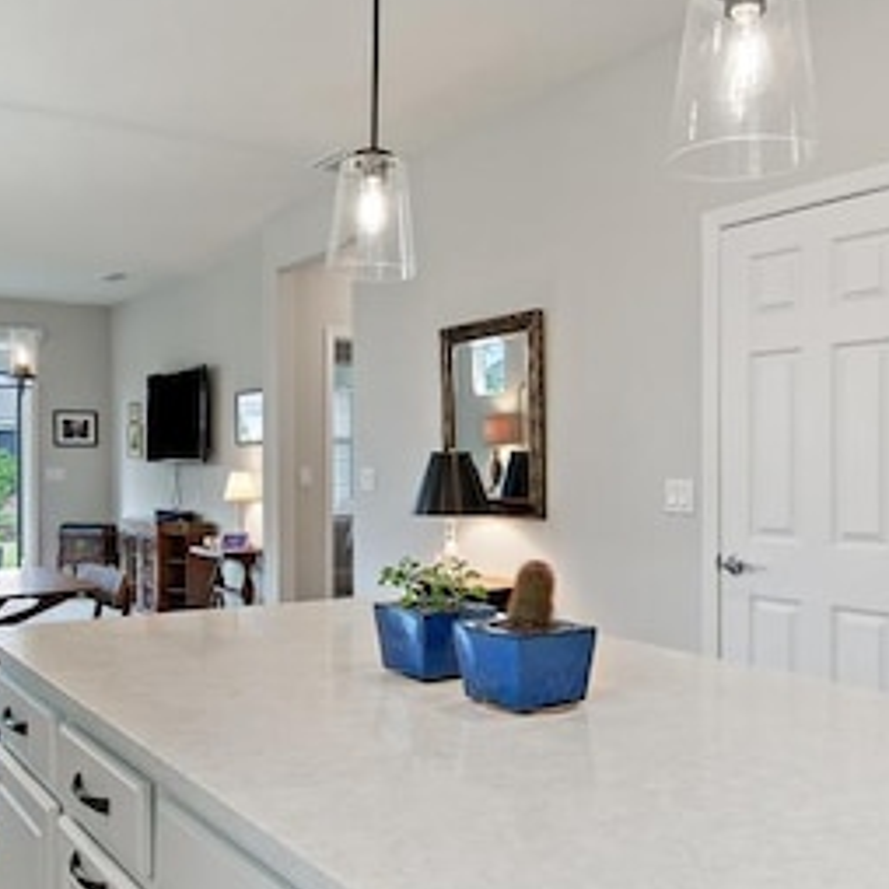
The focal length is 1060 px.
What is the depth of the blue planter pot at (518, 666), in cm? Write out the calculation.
Endpoints: (457, 661), (593, 665)
True size ≈ 20.1 cm
Size in the image = √((593 − 457)² + (665 − 661)²) = 136 px
Depth = focal length × true size ÷ size in the image = 1060 × 20.1 ÷ 136 = 156.7 cm
